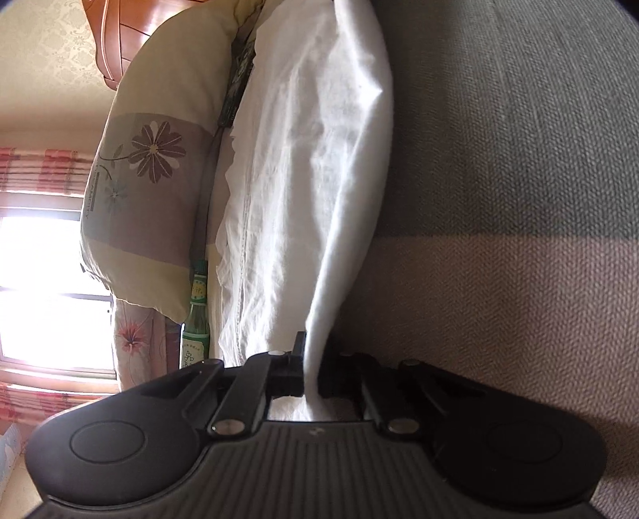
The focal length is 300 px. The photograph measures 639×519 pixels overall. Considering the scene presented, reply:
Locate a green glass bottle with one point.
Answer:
(198,319)

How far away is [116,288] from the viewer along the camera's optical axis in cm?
48.2

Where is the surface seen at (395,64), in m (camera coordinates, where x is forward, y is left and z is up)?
(0.113, -0.037, 0.097)

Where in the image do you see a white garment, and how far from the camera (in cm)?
(312,168), 16.7 cm

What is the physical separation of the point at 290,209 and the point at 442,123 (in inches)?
4.15

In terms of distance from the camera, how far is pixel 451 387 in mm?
76

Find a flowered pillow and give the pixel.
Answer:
(151, 191)

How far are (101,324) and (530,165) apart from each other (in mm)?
2777

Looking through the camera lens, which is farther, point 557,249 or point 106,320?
point 106,320

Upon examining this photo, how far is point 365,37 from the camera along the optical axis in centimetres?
10.4

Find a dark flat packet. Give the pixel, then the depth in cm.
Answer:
(239,76), 39.2 cm

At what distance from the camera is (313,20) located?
0.573 ft

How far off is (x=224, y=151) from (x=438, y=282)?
0.414 m

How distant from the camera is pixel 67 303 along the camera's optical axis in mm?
1865

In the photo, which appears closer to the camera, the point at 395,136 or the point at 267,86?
the point at 395,136

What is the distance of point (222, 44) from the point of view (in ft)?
1.328

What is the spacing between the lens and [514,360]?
0.069 meters

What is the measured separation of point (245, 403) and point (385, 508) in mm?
44

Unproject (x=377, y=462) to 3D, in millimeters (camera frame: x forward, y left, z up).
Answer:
(49, -12, -38)

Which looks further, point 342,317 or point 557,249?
point 342,317

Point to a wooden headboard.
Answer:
[119,36]

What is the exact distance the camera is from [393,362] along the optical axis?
0.112 metres
